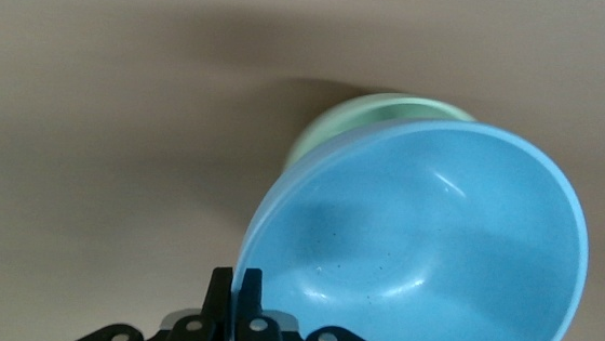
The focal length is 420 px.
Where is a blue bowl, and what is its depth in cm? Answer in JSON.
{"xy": [430, 238], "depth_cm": 17.6}
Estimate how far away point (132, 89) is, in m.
0.27
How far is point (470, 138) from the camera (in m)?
0.15
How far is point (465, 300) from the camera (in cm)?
16.6
